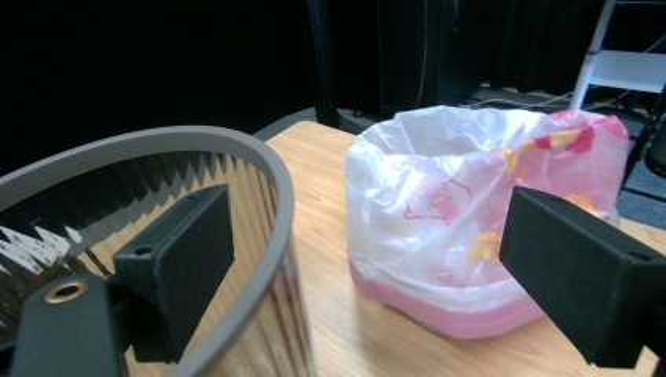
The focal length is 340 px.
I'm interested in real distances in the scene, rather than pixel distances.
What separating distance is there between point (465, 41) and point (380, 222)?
1686 mm

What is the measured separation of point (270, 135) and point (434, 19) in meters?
0.896

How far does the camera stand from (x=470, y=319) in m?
0.284

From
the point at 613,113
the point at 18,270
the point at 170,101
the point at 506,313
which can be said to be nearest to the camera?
the point at 18,270

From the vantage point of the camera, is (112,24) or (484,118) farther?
(112,24)

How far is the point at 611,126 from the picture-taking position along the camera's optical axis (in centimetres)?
29.8

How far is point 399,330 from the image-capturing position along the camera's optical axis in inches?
14.47

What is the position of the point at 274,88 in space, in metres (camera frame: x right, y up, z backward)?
(-0.271, 0.474, -1.603)

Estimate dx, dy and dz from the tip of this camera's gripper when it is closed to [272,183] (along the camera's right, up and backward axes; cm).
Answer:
(-4.1, 1.2, -7.5)

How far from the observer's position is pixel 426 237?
28.4 cm

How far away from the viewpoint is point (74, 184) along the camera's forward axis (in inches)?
9.10

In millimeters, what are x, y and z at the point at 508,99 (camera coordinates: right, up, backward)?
(1009, 513, -1938)

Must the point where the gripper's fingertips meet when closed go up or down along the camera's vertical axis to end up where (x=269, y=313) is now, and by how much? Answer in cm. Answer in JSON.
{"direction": "down", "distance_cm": 4.0}

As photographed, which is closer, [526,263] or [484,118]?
[526,263]

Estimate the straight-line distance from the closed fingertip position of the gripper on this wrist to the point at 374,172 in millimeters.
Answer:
189

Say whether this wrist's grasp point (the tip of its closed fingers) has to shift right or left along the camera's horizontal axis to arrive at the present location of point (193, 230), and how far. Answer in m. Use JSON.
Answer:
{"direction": "left", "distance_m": 0.040}

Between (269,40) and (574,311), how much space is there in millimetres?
1591

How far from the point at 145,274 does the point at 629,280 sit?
8.9cm

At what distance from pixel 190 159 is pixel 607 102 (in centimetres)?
214.2

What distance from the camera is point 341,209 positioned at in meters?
0.533

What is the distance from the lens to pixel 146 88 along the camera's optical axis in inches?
46.36

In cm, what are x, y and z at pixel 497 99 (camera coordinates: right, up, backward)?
(95.3, 51.7, -195.4)

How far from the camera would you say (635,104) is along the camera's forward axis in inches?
66.11

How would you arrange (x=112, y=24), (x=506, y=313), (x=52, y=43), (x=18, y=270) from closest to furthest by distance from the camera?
(x=18, y=270)
(x=506, y=313)
(x=52, y=43)
(x=112, y=24)

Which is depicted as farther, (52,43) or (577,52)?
(577,52)

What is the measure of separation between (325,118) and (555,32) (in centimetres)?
128.4

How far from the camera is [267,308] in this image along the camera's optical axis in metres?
0.131
